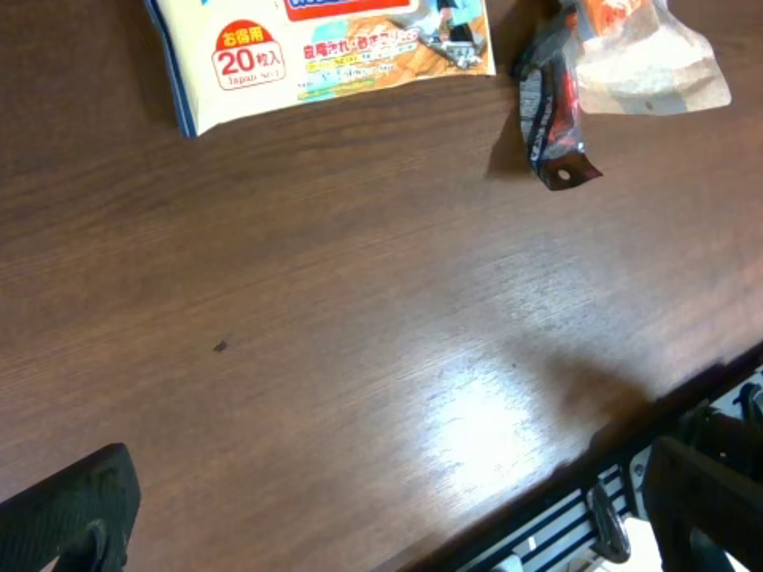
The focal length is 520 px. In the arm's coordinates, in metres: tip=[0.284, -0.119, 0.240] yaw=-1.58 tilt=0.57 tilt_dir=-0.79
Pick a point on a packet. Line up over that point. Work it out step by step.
Packet: pixel (263, 54)
Spot straight below the gripper: (225, 316)
Gap right in the picture ~ 0.018 m
Gap up in the picture ~ 0.153 m
Picture right, in the arm's axes = (cos(yaw), sin(yaw)) = (cos(-1.58), sin(-1.58)) = (-0.009, -1.000)
Picture up, in the arm's axes = (-sin(yaw), cos(yaw)) = (1.000, -0.009)
Move = gap right * picture right + gap up * picture up = 0.018 * (-0.009, -1.000) + 0.153 * (1.000, -0.009) = (0.153, -0.019) m
Target = tip + move = (0.284, -0.119) + (0.153, -0.019) = (0.437, -0.138) m
Length of the move = sqrt(0.153**2 + (-0.019)**2) = 0.154 m
Already lined up (within 0.02 m)? 0.154 >= 0.02, so no
